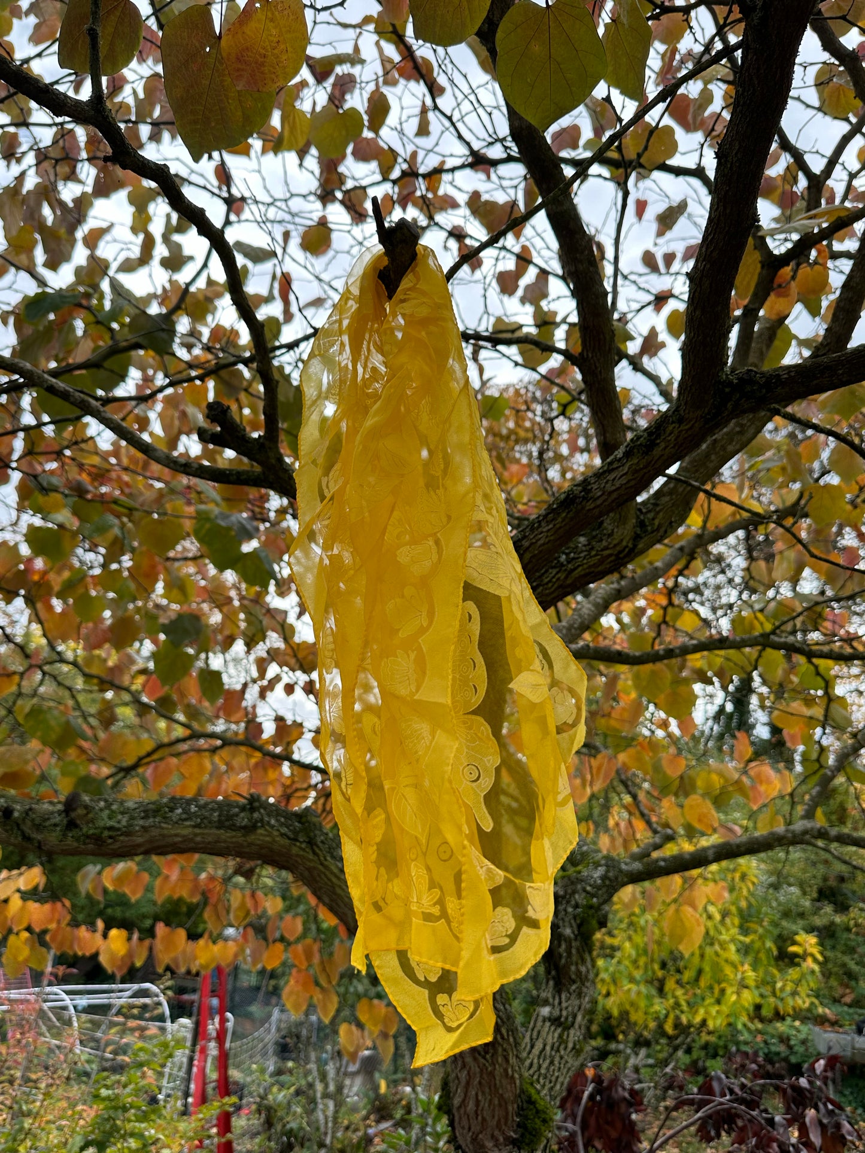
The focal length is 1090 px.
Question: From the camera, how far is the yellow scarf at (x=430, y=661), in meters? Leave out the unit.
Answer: 0.960

